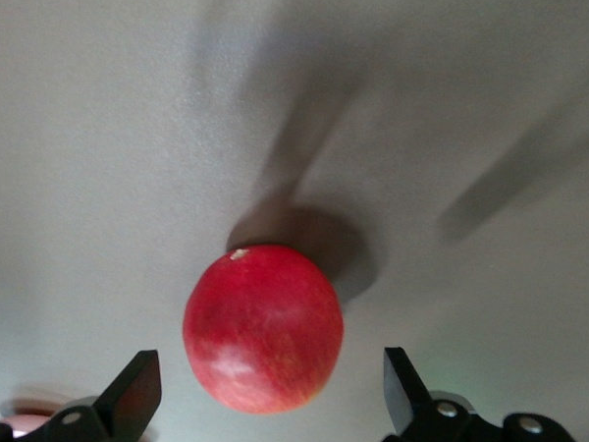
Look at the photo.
Say the depth of the fruit near (263, 329). In meters, please. A rough figure will do.
=> 0.15 meters from the camera.
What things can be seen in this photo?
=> A round red fruit on a pale grey surface, two black gripper fingers, and part of a pinkish object at the lower left edge.
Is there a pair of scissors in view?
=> No, there are no scissors.
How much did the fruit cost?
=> Can't tell from the photo.
